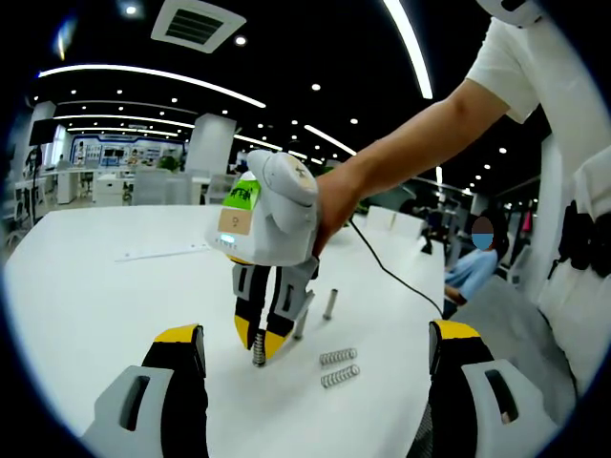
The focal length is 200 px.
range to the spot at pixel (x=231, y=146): 529.7 centimetres
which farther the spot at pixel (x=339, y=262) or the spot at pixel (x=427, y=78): the spot at pixel (x=427, y=78)
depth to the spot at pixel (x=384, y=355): 25.8 centimetres
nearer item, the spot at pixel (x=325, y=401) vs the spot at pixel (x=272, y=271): the spot at pixel (x=325, y=401)
